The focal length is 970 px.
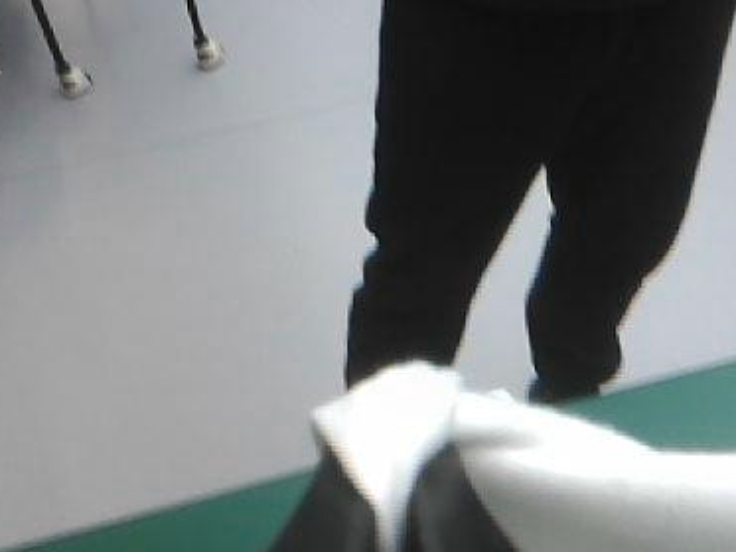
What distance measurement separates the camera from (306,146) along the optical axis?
2.54 m

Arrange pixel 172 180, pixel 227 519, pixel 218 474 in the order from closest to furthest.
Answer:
pixel 227 519 → pixel 218 474 → pixel 172 180

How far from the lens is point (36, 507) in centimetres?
182.0

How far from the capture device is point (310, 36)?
9.616 ft

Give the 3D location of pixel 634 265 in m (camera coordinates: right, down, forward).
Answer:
(0.363, -0.015, 1.324)

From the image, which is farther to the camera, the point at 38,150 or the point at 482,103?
the point at 38,150

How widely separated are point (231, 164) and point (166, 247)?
0.33 metres

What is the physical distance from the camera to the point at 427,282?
1232 millimetres

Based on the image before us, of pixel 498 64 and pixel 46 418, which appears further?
pixel 46 418

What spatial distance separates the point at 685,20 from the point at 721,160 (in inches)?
49.10

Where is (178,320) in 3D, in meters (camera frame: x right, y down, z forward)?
(-0.413, 0.097, 2.142)

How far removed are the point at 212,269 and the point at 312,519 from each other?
86.03 inches

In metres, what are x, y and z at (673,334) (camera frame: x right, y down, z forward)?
(0.579, 0.110, 1.843)

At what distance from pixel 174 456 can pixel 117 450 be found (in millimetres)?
119

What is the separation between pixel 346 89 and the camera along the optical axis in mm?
2705

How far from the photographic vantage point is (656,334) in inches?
72.79

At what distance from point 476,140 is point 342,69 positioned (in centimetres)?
182.2

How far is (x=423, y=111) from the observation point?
40.10 inches

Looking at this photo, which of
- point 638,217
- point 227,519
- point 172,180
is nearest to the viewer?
point 227,519

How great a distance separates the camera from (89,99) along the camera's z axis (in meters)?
2.83

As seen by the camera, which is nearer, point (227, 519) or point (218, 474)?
point (227, 519)

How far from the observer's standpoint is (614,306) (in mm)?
1416

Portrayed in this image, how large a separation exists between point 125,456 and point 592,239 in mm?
1041
